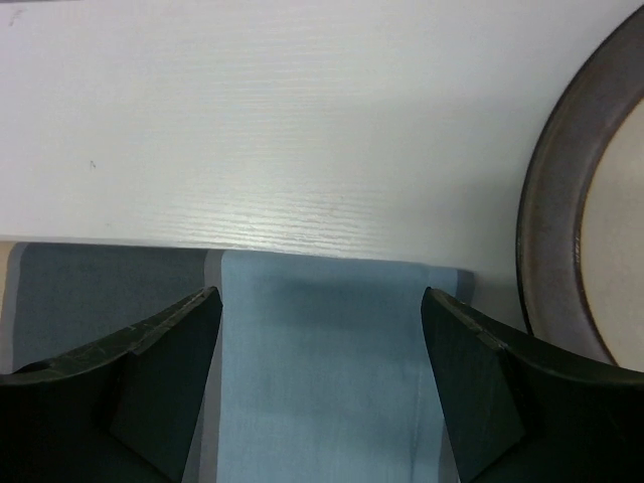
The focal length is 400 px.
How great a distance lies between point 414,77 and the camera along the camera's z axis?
7.42 inches

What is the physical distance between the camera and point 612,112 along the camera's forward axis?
15.6 cm

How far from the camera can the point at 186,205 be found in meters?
0.20

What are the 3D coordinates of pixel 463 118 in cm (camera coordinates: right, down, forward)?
(6.8, -5.7, 18.4)

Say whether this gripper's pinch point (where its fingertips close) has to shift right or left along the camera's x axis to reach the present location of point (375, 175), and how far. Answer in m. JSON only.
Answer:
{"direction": "right", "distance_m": 0.027}

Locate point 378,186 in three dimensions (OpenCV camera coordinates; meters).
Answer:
(0.029, -0.025, 0.189)

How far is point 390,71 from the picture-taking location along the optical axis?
19.0 cm

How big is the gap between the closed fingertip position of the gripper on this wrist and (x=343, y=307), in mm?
44

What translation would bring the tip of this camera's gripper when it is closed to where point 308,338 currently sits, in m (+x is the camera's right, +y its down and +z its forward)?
(-0.005, 0.027, 0.043)

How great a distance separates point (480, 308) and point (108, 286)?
0.19 meters

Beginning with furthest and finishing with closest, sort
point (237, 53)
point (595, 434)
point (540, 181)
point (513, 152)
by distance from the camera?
1. point (237, 53)
2. point (513, 152)
3. point (540, 181)
4. point (595, 434)

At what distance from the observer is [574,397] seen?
0.06m

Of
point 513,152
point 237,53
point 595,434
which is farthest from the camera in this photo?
point 237,53

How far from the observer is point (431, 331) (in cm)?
13.2

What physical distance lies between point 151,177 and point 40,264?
3.03 inches

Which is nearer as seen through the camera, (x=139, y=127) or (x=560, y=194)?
(x=560, y=194)

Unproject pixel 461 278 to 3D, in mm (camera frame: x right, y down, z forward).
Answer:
(66, 18, 182)

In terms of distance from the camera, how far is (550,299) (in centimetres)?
15.4

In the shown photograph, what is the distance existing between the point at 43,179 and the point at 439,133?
0.702 ft

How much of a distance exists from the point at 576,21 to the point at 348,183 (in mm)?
126

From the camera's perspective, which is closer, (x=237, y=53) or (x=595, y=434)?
(x=595, y=434)

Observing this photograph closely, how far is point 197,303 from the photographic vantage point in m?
0.12

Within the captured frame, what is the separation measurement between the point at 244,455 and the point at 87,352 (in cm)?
13.8

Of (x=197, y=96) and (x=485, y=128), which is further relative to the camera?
(x=197, y=96)

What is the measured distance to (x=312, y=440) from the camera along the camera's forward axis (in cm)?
19.0

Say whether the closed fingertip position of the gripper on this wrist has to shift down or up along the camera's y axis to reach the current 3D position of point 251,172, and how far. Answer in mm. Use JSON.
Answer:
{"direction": "up", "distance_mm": 55}

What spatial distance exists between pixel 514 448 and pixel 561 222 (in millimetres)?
111
